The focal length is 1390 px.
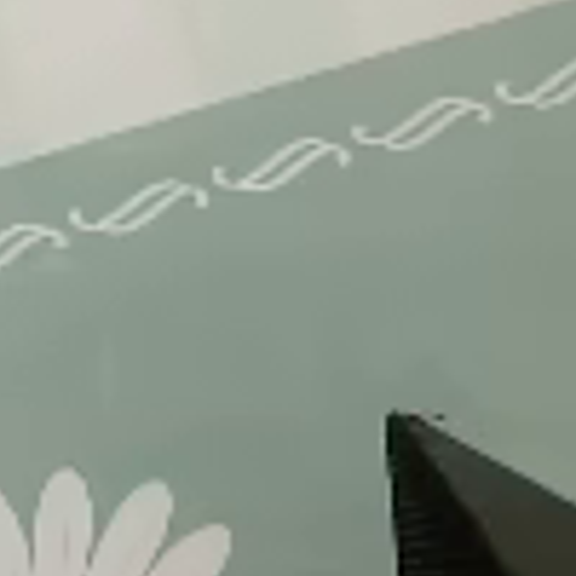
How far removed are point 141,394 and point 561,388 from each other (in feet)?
0.340

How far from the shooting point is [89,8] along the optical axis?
31.5 centimetres

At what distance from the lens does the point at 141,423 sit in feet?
1.107

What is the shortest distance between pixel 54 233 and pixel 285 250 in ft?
0.181

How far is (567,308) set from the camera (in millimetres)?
345

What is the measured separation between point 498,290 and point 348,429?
50 millimetres

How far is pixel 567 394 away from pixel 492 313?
2.8 cm

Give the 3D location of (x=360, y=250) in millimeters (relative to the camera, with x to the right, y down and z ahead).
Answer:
(17, -9, 335)

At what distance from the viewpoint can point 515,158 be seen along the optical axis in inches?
13.19

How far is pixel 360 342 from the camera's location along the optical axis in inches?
13.38

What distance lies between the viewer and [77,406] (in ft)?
1.097

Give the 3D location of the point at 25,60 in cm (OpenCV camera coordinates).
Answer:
(-6.0, -5.3, 31.6)

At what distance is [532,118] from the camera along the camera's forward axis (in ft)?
1.094

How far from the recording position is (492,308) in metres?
0.342

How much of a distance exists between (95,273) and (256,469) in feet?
0.207

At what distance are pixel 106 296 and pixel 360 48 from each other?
0.084m

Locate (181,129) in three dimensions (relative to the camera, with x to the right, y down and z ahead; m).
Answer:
(-0.025, -0.037, 0.324)

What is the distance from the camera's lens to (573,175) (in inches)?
13.29
